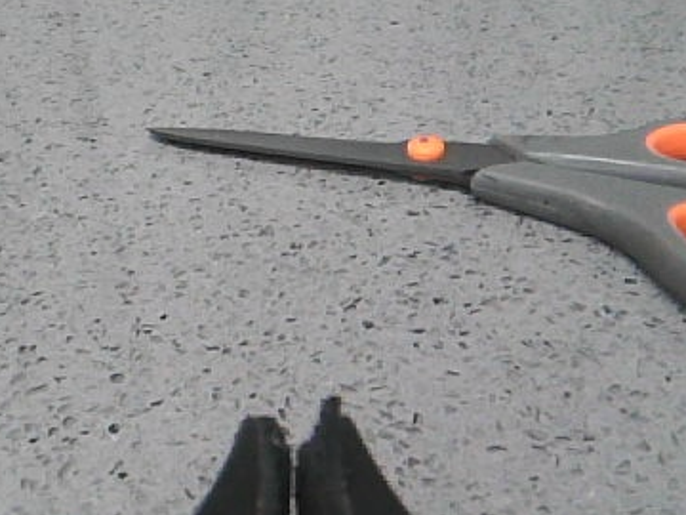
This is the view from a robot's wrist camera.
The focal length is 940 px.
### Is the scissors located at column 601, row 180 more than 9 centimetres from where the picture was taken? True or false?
True

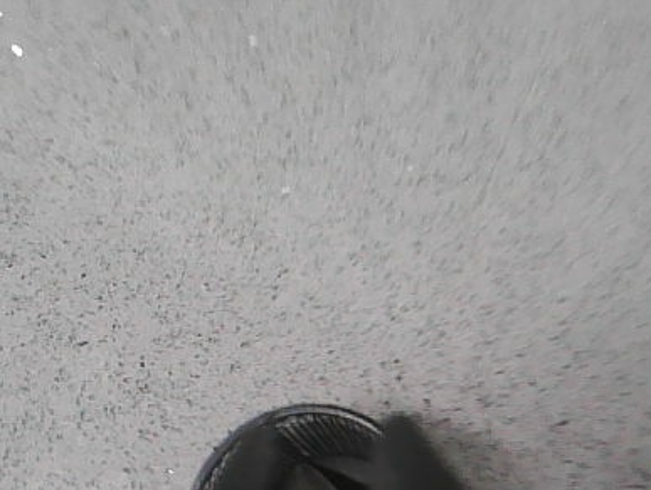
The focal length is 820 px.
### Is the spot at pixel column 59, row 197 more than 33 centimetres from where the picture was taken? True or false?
True

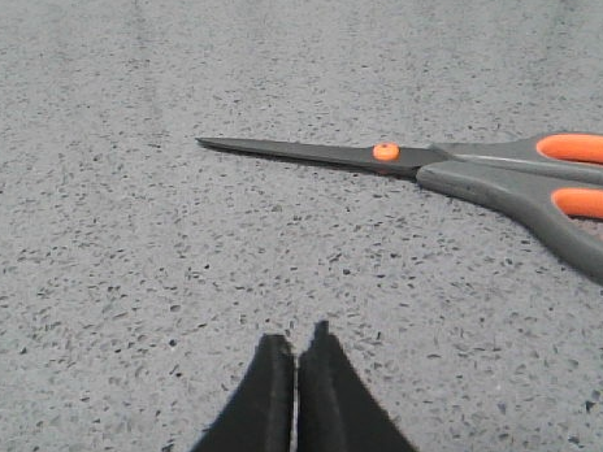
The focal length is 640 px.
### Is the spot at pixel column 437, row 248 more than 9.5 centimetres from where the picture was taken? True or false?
True

